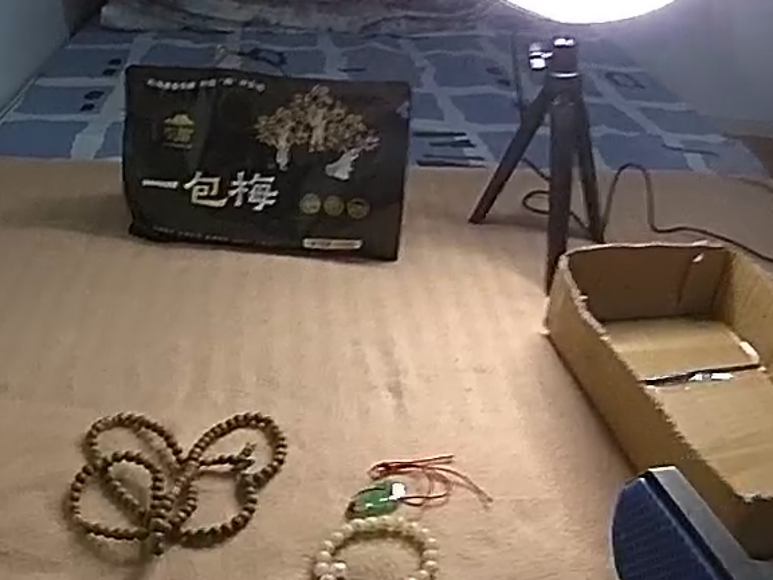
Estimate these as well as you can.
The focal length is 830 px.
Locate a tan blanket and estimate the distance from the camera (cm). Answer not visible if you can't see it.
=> 20,380, 52 centimeters
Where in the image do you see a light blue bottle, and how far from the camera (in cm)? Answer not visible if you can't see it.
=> not visible
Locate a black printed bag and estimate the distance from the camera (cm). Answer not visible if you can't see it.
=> 265,179, 67 centimeters
